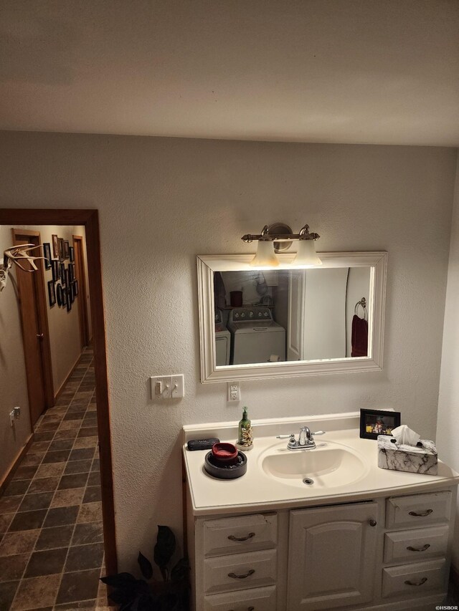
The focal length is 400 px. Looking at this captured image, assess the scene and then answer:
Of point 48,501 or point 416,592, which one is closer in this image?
point 416,592

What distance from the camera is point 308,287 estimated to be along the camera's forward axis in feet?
7.13

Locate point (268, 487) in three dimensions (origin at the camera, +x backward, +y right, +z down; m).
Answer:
(-1.80, 0.18, 0.83)

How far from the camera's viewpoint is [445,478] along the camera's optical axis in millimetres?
1889

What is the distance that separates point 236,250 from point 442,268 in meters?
1.20

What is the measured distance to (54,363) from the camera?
4832 millimetres

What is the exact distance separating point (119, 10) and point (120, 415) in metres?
1.74

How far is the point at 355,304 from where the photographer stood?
2234mm

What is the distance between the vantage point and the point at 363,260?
215cm

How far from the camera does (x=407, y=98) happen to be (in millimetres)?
1385

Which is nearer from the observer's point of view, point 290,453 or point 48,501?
point 290,453

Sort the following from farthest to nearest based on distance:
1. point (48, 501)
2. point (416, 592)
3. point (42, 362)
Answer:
point (42, 362) > point (48, 501) > point (416, 592)

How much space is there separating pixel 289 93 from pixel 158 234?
3.02ft

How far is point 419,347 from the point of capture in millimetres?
2320

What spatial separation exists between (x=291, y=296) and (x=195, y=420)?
0.85 metres

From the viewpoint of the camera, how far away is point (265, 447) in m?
2.10

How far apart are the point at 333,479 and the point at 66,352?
452cm

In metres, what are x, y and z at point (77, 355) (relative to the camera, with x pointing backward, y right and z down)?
(-6.42, -2.45, 0.81)

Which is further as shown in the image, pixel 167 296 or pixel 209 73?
pixel 167 296

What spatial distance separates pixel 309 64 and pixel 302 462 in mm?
1810

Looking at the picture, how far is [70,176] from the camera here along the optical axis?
1.86 metres

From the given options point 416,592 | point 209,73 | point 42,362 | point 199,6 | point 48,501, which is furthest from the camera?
point 42,362

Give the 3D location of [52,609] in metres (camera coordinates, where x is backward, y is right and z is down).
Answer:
(-2.11, -0.94, 1.62)
